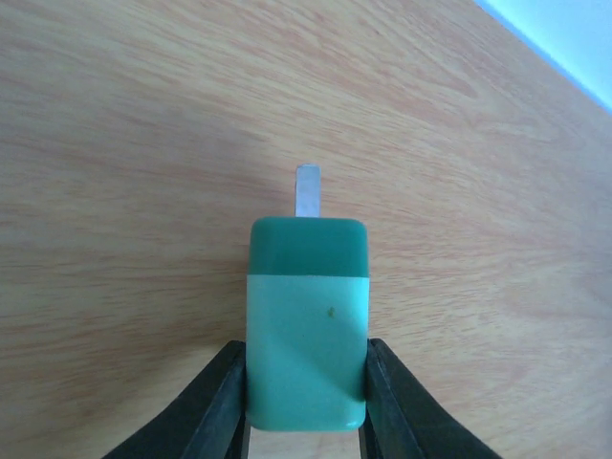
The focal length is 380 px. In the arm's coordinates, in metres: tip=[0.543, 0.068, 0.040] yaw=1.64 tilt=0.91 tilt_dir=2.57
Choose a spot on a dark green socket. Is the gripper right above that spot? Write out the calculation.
Dark green socket: at (290, 246)
Going straight down, the gripper lands at: (305, 359)
Offset right in the picture ≈ -0.015 m
Offset up in the picture ≈ 0.025 m
Picture right, in the arm's axes = (cos(yaw), sin(yaw)) = (cos(1.64), sin(1.64)) = (-0.069, 0.998)
Picture up, in the arm's axes = (-sin(yaw), cos(yaw)) = (-0.998, -0.069)
Move = offset right · picture right + offset up · picture up = -0.015 · (-0.069, 0.998) + 0.025 · (-0.998, -0.069) = (-0.024, -0.017) m
New position = tip + move = (0.543, 0.068) + (-0.024, -0.017) = (0.519, 0.051) m
Distance to move = √((-0.024)² + (-0.017)²) = 0.029 m
Lined up (within 0.02 m)? 0.029 ≥ 0.02, so no
